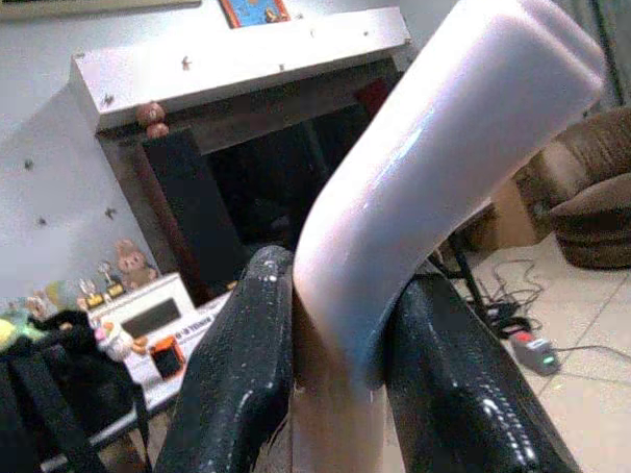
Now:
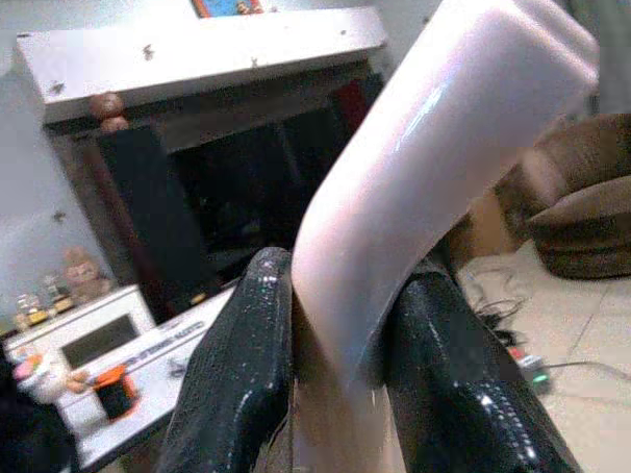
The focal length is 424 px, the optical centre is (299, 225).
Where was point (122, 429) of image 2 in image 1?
[173, 385]
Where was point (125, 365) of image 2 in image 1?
[173, 337]
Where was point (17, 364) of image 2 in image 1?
[95, 329]
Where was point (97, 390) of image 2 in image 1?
[153, 355]
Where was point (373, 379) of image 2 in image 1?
on the gripper
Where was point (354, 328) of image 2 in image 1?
moved
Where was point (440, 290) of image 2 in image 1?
on the gripper
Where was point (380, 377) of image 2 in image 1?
on the gripper
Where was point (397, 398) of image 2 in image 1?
on the gripper
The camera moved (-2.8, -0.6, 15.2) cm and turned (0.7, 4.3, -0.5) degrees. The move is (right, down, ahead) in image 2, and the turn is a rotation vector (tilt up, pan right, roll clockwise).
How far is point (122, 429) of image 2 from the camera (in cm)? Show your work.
In image 1: (173, 385)
Lens distortion: small
With the camera's turn undone = (173, 385) rotated by (-0.7, -4.3, 0.5) degrees = (135, 394)
Parallax in y = 394 - 429 = -35 px
Pixels from centre = 394 - 225 = 169 px
Depth = (focal length * move down - pixels from centre * move ahead) / parallax = (424 * (-0.6) - 169 * 15.2) / (-35) = (-254.4 - 2568.8) / (-35) = -2823.2 / (-35) = 80.7 cm
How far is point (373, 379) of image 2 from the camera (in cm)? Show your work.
In image 1: it moves with the camera, so can't triangulate
Depth by eye: about 7.8 cm
